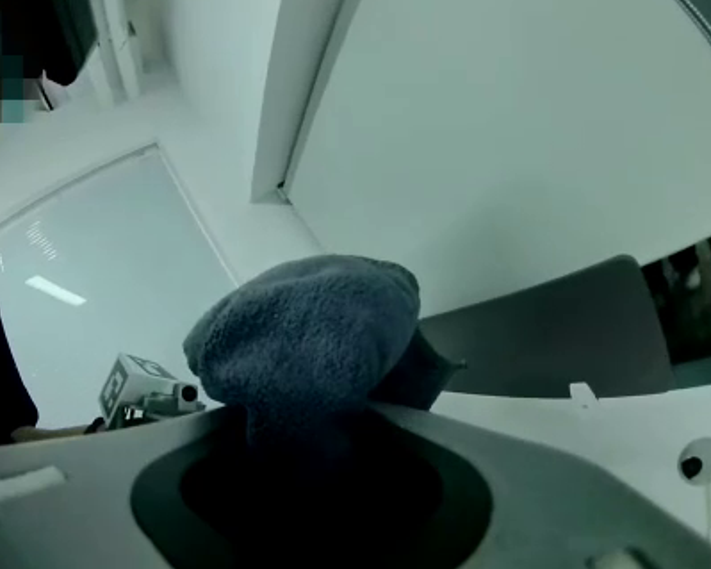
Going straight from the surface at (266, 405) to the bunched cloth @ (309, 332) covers 1.1 inches.
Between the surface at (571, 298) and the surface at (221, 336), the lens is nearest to the surface at (221, 336).
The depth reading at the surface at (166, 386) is 9.3 inches.
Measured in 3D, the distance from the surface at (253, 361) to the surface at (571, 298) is 17.5 inches.
